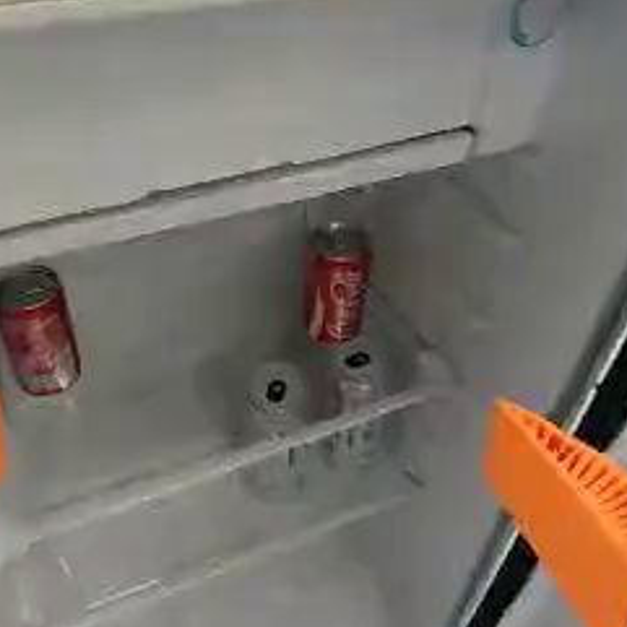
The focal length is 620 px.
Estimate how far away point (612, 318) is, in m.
0.396
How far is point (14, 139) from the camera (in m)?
0.263
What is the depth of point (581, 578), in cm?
13.3
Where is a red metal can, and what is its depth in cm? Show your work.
Pixel: (29, 303)
Edges: (4, 341), (69, 323)
Span in the image = sqrt((69 - 4)**2 + (341 - 323)**2) = 67 px
Physical span ~ 5.2 cm
Depth = focal length * physical span / span in the image = 620 * 5.2 / 67 = 48.1 cm
